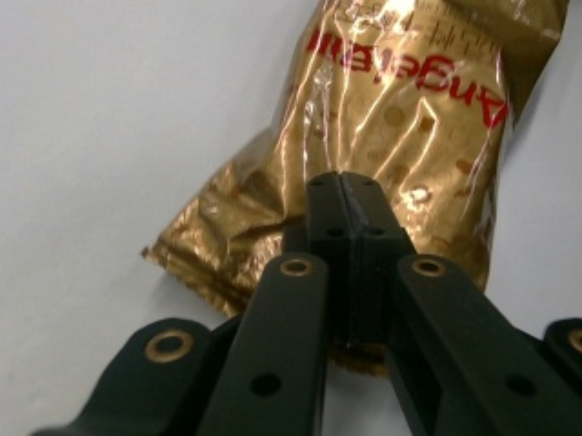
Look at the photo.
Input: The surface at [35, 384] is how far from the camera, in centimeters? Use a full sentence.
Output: The surface at [35, 384] lies at roughly 10.6 centimeters from the camera.
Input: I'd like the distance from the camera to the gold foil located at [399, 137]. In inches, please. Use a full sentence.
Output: The gold foil located at [399, 137] is at a depth of 4.5 inches.
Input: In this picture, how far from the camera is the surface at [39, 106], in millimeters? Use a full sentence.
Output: In camera coordinates, the surface at [39, 106] has a depth of 155 millimeters.
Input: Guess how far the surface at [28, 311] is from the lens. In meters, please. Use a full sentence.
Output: Seen from the camera, the surface at [28, 311] lies at a depth of 0.116 meters.
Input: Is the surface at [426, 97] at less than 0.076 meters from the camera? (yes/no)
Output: no
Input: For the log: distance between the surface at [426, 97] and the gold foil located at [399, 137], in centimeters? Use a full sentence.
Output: In the real scene, the surface at [426, 97] and the gold foil located at [399, 137] are separated by 1.6 centimeters, point to point.
